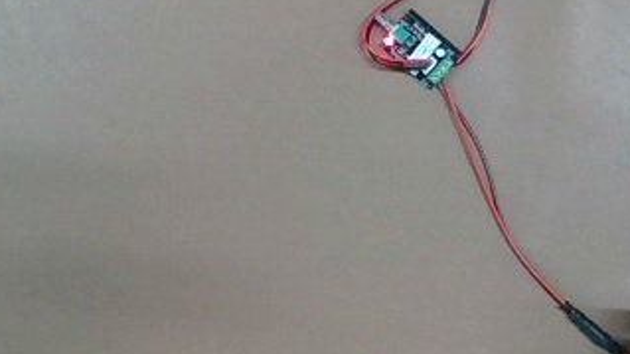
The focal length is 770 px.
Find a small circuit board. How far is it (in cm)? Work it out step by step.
Position in the image: (415, 42)
Opposite edges: (395, 28), (446, 72)
Size in the image = √((446 - 395)² + (72 - 28)²) = 67 px
Real size ≈ 4.8 cm
Distance from the camera = focal length · real size / size in the image = 770 · 4.8 / 67 = 55.2 cm
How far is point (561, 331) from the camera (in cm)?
57.5
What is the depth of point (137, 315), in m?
0.57
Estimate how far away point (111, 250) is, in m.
0.56
